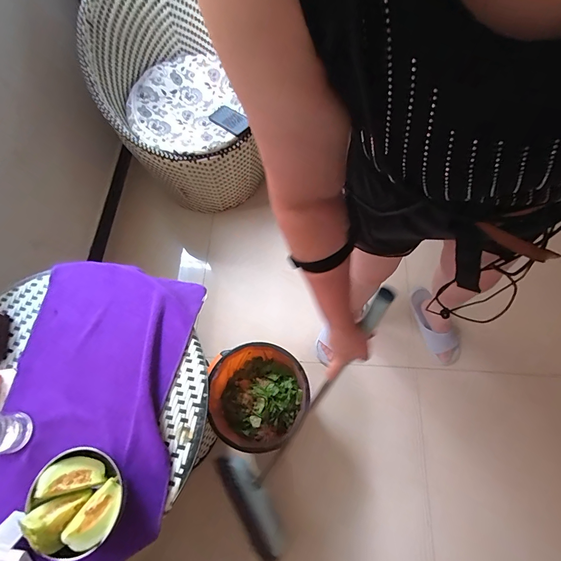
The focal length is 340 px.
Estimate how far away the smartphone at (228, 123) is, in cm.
114.3
